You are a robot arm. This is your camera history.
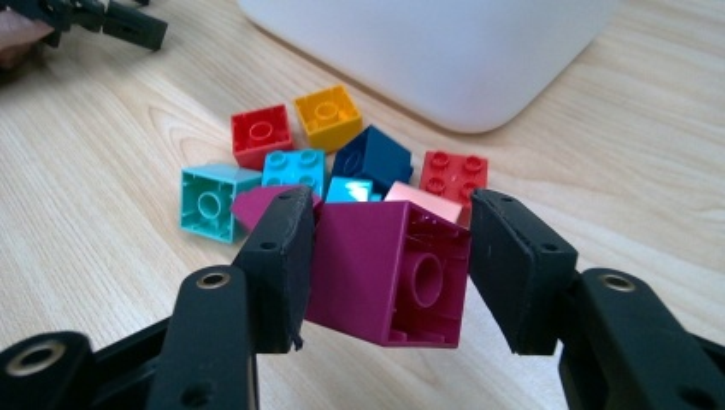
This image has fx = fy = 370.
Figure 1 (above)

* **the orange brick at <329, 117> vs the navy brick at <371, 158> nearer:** The navy brick.
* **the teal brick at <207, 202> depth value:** 187 mm.
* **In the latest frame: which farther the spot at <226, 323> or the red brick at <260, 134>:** The red brick at <260, 134>.
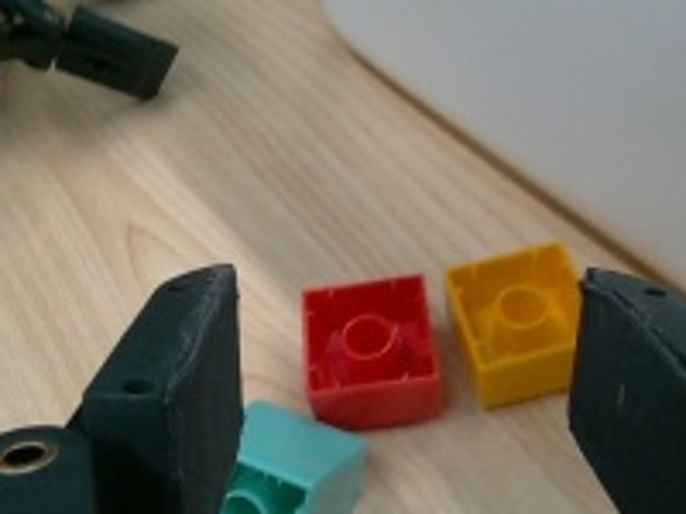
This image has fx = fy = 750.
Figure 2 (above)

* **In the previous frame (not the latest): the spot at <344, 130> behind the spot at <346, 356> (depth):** 48 mm.
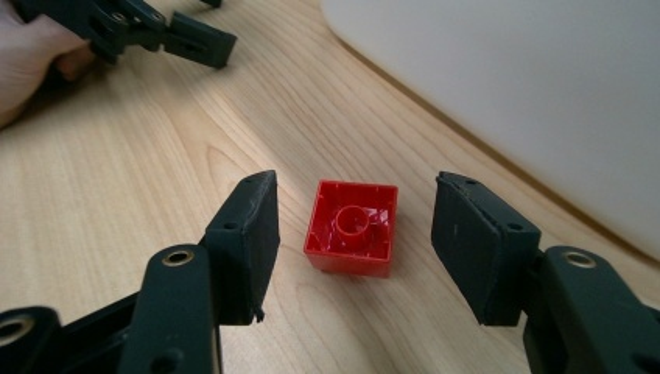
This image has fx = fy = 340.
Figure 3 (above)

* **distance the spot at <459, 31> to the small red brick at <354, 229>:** 85 mm.
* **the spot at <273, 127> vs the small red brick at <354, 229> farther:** The spot at <273, 127>.
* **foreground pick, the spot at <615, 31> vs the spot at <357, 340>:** The spot at <615, 31>.
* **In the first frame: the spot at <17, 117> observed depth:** 262 mm.
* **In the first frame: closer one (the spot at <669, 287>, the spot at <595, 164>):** The spot at <669, 287>.
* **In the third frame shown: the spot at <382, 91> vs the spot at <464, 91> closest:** The spot at <464, 91>.
